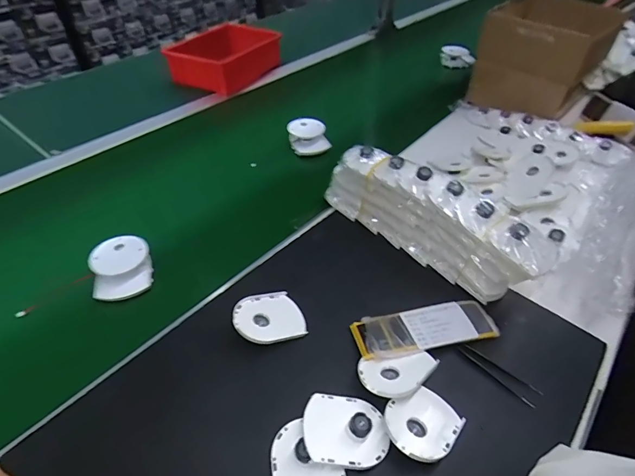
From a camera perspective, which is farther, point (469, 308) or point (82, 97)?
point (82, 97)

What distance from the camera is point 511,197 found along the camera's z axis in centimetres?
57.9

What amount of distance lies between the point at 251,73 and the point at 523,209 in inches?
29.43

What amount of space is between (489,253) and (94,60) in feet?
7.72

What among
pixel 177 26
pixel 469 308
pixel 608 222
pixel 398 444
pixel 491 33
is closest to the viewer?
pixel 398 444

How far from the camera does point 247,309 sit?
0.42 metres

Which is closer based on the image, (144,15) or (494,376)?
(494,376)

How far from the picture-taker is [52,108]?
1.16m

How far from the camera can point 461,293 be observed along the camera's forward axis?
1.553 ft

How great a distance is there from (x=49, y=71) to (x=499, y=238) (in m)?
2.21

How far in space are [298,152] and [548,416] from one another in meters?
0.53

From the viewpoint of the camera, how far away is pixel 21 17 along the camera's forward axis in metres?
1.71

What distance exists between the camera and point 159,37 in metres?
2.32

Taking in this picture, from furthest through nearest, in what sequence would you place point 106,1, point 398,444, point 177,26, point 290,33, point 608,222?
point 177,26
point 106,1
point 290,33
point 608,222
point 398,444

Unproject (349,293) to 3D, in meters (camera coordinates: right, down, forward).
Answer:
(0.042, 0.073, 0.524)

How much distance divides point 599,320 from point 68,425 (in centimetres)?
56.8

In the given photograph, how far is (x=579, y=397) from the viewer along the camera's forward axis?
386mm

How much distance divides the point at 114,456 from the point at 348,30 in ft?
5.37

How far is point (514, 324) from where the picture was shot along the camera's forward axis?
0.44m

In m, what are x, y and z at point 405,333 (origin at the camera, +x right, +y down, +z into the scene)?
(0.092, 0.100, 0.412)

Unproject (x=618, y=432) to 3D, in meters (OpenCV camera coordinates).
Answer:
(0.358, 0.231, 0.467)

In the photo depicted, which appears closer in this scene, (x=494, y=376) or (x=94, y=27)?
(x=494, y=376)

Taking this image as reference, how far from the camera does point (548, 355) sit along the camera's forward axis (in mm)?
416
